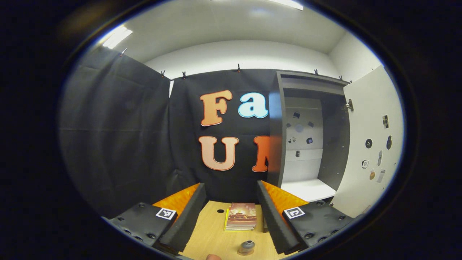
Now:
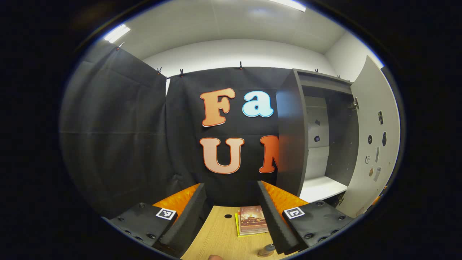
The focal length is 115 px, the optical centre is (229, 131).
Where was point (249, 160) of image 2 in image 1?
[242, 158]
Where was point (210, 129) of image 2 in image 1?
[208, 128]
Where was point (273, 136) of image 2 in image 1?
[266, 136]
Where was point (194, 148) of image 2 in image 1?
[193, 145]
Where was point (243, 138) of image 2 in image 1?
[237, 137]
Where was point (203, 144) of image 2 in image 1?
[202, 142]
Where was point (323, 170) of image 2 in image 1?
[316, 172]
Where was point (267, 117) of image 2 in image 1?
[262, 118]
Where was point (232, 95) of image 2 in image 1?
[229, 97]
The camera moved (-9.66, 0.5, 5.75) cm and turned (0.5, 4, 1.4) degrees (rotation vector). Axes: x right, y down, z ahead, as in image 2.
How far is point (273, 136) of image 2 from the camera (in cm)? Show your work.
Same point in image 1: (266, 136)
Lens distortion: small
With the camera's turn undone = (266, 136) rotated by (-0.5, -4, -1.4) degrees = (257, 136)
Shift in x = 257 - 273 = -16 px
Pixels from centre = 257 - 229 = 28 px
Depth = (focal length * move right - pixels from centre * move ahead) / shift = (115 * (-9.66) - 28 * 5.75) / (-16) = (-1110.9 - 161) / (-16) = -1271.9 / (-16) = 79.5 cm
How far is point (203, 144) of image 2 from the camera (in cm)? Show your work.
Same point in image 1: (202, 142)
Lens distortion: small
With the camera's turn undone = (202, 142) rotated by (-0.5, -4, -1.4) degrees = (194, 144)
Shift in x = 194 - 203 = -9 px, too small to triangulate
Depth by eye ~ 89.4 cm
